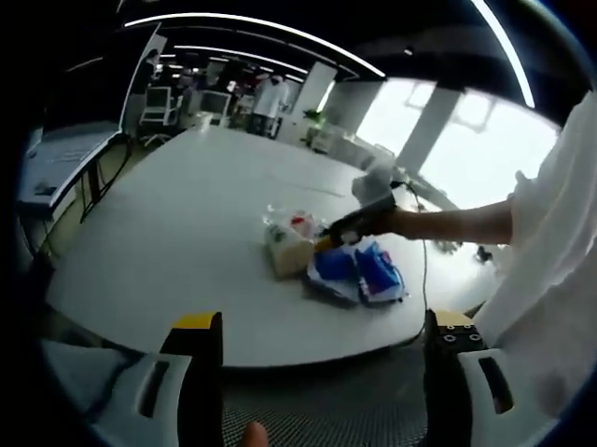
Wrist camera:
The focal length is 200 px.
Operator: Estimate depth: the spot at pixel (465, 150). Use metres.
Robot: 2.026
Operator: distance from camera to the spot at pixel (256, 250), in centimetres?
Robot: 35.7
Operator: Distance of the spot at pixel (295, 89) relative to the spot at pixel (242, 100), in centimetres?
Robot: 275.3
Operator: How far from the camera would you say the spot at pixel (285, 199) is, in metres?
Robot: 0.559
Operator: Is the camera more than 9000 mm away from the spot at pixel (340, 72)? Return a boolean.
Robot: False
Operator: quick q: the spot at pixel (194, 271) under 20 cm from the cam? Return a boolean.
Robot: False
